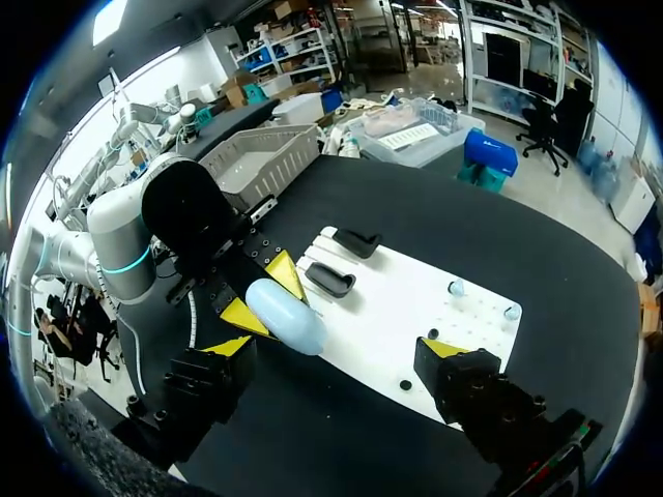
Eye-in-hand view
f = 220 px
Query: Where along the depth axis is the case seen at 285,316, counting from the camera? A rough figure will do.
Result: approx. 10 cm
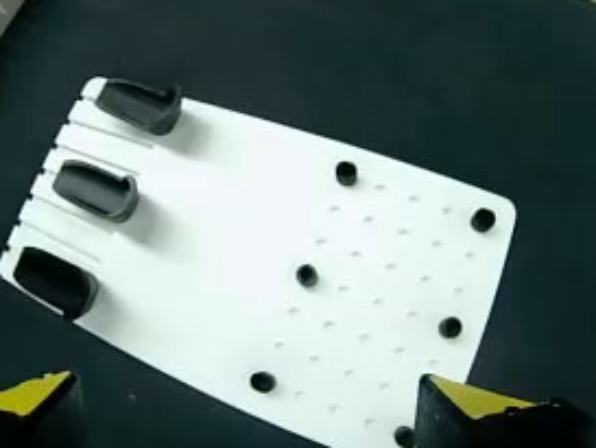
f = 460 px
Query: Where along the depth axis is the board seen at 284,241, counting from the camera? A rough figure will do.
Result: approx. 25 cm
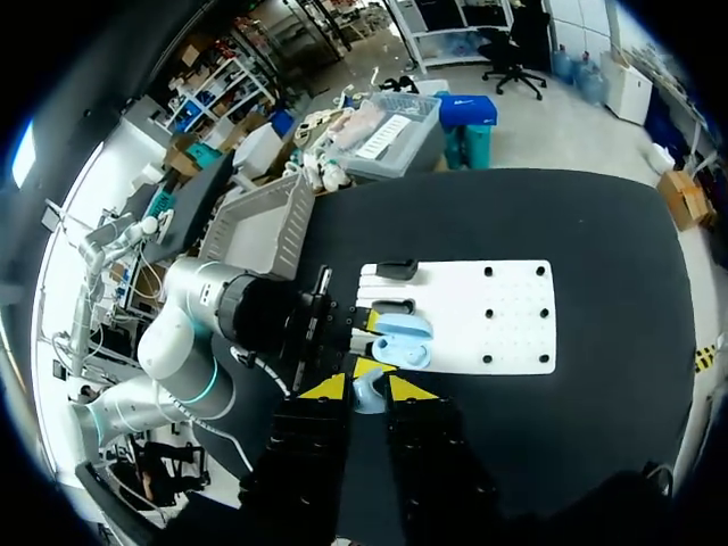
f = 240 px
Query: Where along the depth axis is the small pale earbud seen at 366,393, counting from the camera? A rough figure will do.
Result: approx. 10 cm
